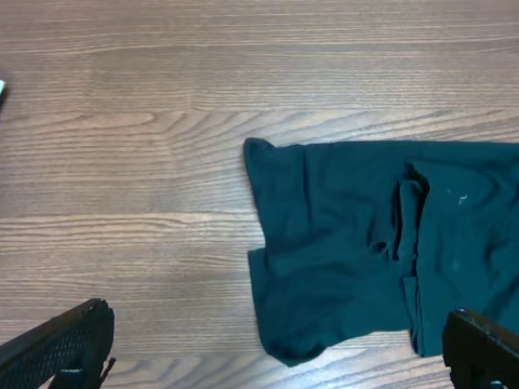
**Question:** Measure the gap from the fingertips to the fabric at (417, 228).
Options: 221 mm | 362 mm
**Answer:** 362 mm

